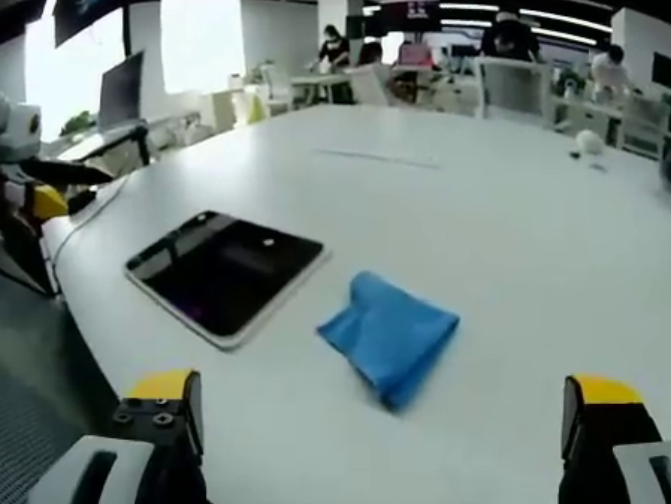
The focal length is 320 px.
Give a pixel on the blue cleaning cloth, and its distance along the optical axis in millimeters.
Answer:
[389, 335], 225 millimeters

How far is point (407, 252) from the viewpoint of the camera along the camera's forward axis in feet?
1.103

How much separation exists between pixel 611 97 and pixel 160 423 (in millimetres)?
3880

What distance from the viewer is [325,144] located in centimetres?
71.9

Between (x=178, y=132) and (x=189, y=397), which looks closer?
(x=189, y=397)

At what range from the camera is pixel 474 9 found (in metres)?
4.346

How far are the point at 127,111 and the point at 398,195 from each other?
3.051 ft

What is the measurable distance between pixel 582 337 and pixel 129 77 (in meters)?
1.210

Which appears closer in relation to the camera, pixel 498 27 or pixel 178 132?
pixel 498 27

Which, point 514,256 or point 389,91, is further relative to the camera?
point 389,91

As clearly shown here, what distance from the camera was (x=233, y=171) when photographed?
616mm

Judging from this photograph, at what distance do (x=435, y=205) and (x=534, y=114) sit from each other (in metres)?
1.444

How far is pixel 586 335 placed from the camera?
20.6 cm

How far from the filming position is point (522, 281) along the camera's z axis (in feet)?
0.906

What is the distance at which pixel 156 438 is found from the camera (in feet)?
0.212

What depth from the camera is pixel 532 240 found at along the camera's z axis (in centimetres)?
33.3

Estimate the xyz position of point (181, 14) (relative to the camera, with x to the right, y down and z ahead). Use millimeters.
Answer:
(-2675, -3797, 3615)

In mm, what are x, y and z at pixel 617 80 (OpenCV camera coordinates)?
(3026, -1873, 1989)
